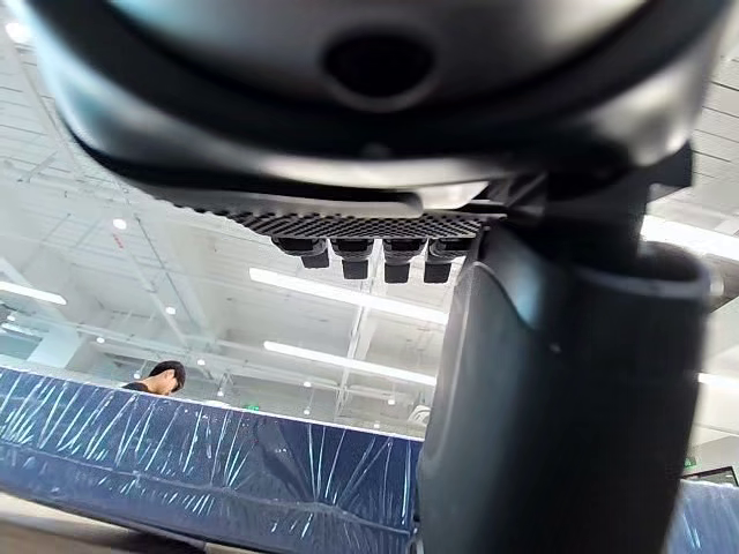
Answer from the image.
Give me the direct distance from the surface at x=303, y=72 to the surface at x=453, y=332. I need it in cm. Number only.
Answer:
4.7
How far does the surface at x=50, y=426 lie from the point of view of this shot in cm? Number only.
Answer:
17.4
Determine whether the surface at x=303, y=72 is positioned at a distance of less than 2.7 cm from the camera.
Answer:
no
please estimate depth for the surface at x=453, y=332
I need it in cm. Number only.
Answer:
6.5
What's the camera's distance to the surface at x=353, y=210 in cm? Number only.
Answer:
5.7
